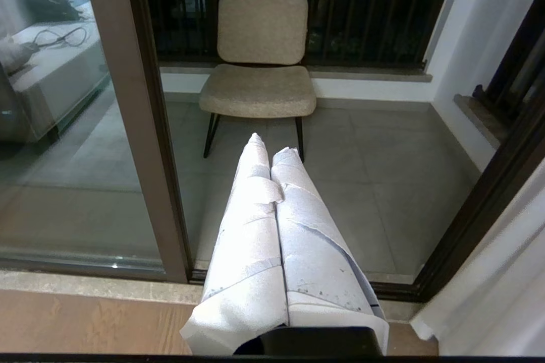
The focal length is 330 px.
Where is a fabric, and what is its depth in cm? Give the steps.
Position in the image: (262, 25)
Edges: (218, 30), (306, 32)
Size in the image = √((306 − 218)² + (32 − 30)²) = 88 px
Real size ≈ 52.7 cm
Distance from the camera = focal length × real size / size in the image = 330 × 52.7 / 88 = 197.6 cm
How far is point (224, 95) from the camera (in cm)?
177.8
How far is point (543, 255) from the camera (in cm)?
74.2
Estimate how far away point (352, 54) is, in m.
2.283
